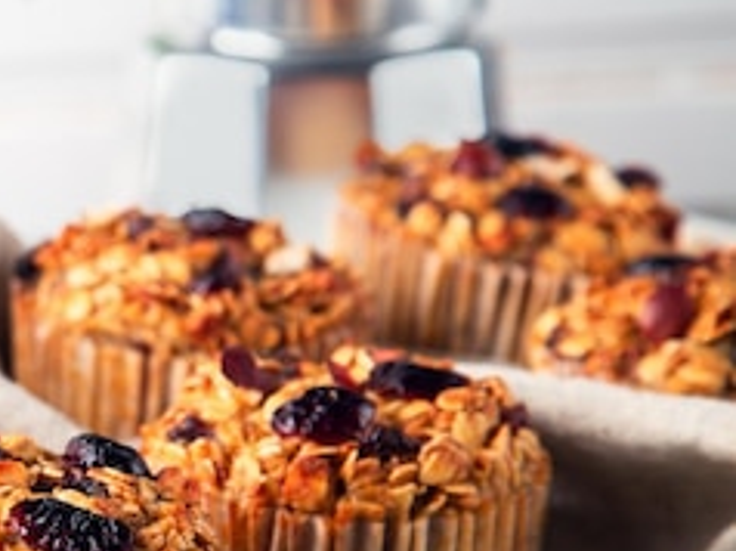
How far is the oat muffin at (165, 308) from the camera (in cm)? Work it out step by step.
Endpoints: (22, 386), (326, 254)
True span ≈ 6.3 cm
Apparent span = sqrt((326 - 22)^2 + (386 - 254)^2) = 331 px
Focal length ≈ 4840 px
Depth = focal length * true span / apparent span = 4840 * 6.3 / 331 = 92.1 cm
